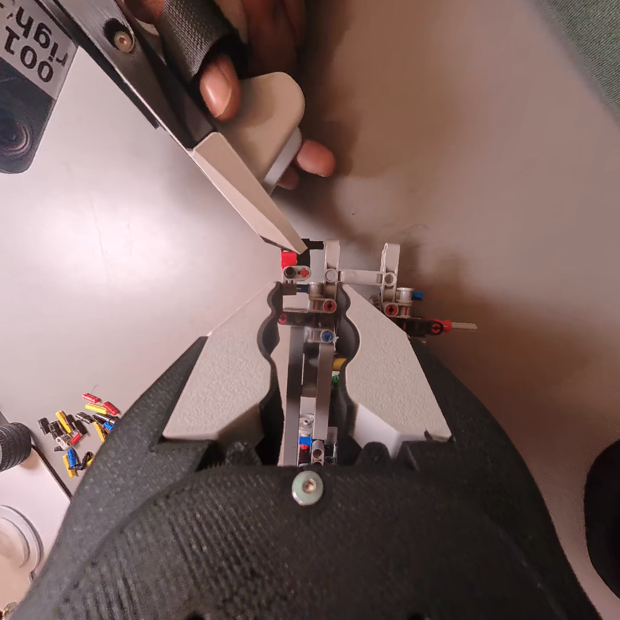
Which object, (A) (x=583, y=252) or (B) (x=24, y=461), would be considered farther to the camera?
(B) (x=24, y=461)

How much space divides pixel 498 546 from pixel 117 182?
0.281 m

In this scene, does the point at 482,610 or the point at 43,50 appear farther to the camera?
the point at 43,50

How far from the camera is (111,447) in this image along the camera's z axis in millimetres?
60

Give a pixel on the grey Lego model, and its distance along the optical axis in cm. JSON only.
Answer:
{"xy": [330, 276], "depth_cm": 14.3}

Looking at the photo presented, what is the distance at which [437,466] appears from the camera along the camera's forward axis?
57 millimetres

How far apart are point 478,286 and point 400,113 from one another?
0.116 meters

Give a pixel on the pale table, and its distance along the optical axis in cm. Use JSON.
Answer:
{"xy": [100, 234], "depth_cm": 21.5}

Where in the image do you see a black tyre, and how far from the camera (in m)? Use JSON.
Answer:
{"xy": [13, 446], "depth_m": 0.252}

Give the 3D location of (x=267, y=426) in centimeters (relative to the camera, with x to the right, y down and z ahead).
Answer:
(-1.2, 3.2, 7.3)

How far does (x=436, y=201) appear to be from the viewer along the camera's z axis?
0.529ft

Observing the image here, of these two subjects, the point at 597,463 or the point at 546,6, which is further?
the point at 597,463

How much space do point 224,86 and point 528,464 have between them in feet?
0.886

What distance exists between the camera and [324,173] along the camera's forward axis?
0.156 meters

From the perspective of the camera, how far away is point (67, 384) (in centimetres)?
24.8

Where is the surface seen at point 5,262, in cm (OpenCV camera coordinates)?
(-28.1, -4.4, 24.0)

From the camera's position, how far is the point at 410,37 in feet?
0.495

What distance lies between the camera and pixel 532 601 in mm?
38

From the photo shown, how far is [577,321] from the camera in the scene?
155 millimetres

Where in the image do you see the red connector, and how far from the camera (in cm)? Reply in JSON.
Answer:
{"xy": [288, 258], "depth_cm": 13.9}

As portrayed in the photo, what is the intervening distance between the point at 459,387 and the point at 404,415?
0.021m
